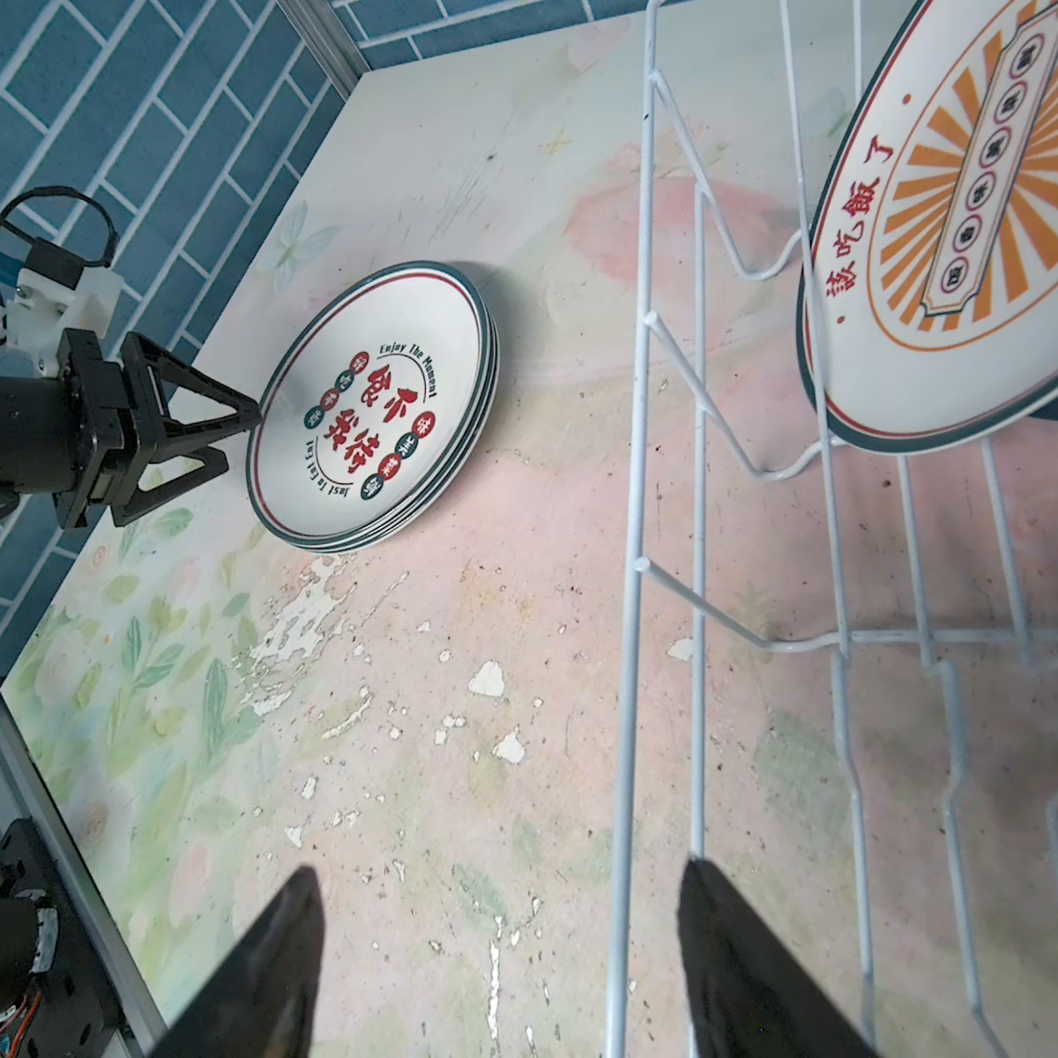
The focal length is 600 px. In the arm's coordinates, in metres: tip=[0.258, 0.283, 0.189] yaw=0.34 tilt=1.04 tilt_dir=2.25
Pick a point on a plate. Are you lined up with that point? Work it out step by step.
Plate: pixel (376, 387)
Going straight down, the gripper lands at: (712, 888)
Error right in the image ~ -0.174 m
Error up in the image ~ 0.294 m
Image right, in the arm's axes = (cos(yaw), sin(yaw)) = (cos(0.34), sin(0.34)) = (0.943, 0.333)
Image up, in the arm's axes = (-sin(yaw), cos(yaw)) = (-0.333, 0.943)
Move = error right * image right + error up * image up = -0.174 * (0.943, 0.333) + 0.294 * (-0.333, 0.943) = (-0.262, 0.219) m
New position = tip + move = (0.258, 0.283) + (-0.262, 0.219) = (-0.004, 0.502) m
Distance to move = sqrt((-0.262)**2 + 0.219**2) = 0.341 m
Lined up (within 0.02 m)? 0.341 >= 0.02, so no
